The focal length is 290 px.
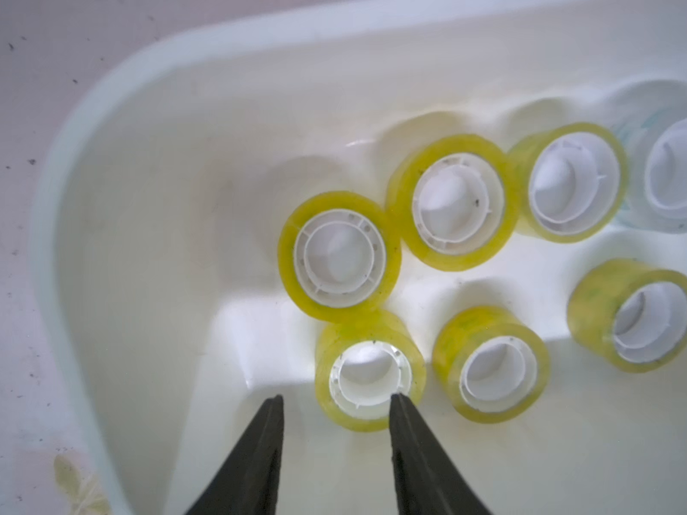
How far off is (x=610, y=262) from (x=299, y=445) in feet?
0.57

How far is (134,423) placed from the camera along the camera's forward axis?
0.470ft

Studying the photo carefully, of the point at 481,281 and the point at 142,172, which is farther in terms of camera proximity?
the point at 481,281

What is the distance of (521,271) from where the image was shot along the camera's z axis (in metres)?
0.14

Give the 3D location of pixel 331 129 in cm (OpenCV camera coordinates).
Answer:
(-0.5, -4.9, 11.8)

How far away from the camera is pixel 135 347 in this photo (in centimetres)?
13.4

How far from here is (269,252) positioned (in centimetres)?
12.9

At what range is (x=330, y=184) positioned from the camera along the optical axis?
12.2 centimetres

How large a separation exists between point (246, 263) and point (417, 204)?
78 millimetres

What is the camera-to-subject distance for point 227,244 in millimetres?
127

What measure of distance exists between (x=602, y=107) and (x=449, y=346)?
0.12 meters

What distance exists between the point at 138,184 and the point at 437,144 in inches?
4.78

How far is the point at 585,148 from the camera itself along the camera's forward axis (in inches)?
4.52

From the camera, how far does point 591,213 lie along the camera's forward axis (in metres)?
0.12

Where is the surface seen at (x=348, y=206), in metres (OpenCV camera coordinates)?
(0.002, -0.018, 0.108)

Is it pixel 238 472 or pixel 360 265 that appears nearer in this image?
pixel 238 472

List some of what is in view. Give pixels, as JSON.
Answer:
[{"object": "tape rings", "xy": [490, 365]}]

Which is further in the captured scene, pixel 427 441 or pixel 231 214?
pixel 231 214
